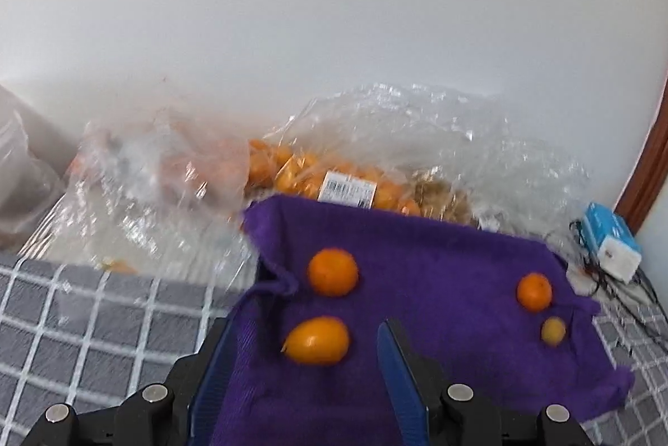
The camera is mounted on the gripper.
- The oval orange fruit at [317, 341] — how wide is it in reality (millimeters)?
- I'd say 43 millimeters.
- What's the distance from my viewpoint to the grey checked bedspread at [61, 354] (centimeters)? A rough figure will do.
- Approximately 19 centimeters.
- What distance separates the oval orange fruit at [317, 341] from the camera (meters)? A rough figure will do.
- 0.21 meters.
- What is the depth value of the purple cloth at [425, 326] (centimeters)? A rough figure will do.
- Approximately 27 centimeters.
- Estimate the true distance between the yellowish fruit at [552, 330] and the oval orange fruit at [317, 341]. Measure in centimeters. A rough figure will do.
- About 23 centimeters apart.
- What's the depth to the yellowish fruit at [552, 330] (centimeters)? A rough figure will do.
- I'd say 26 centimeters.
